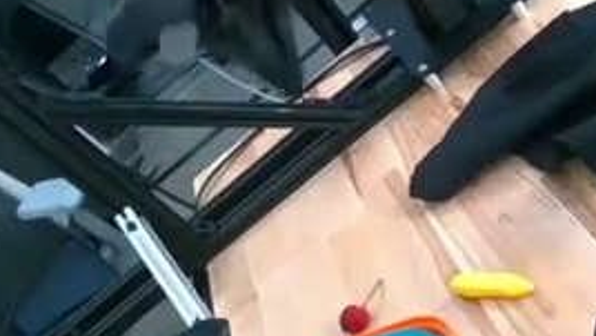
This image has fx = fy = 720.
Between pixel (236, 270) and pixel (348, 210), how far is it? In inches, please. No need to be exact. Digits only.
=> 6
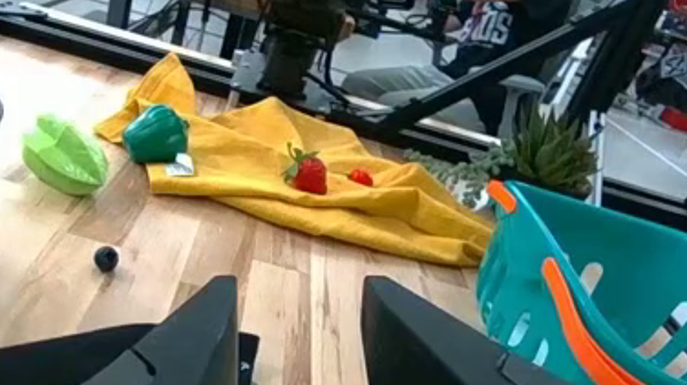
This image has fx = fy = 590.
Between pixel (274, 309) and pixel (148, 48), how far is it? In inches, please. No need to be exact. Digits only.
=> 20
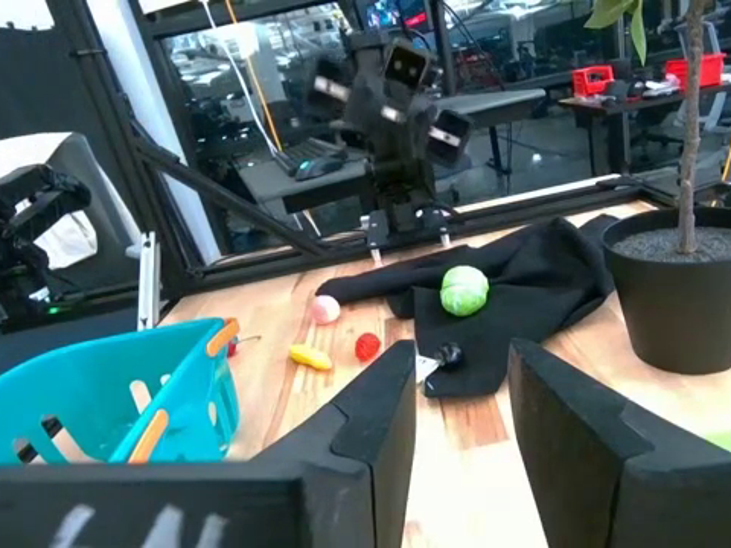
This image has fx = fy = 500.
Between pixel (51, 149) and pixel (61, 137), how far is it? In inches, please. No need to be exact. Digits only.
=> 3
